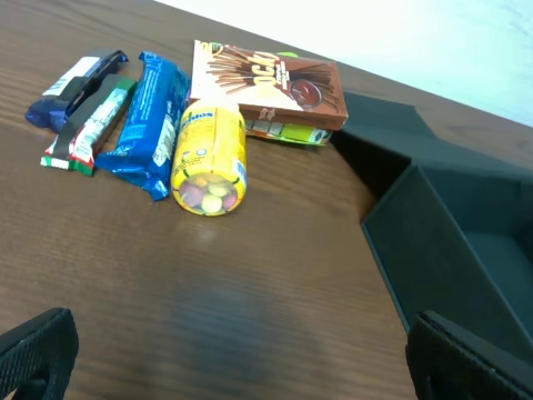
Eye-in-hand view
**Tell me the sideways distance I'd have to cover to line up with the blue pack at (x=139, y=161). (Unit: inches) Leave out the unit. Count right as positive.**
-3

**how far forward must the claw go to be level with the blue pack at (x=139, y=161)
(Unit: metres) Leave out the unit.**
0.18

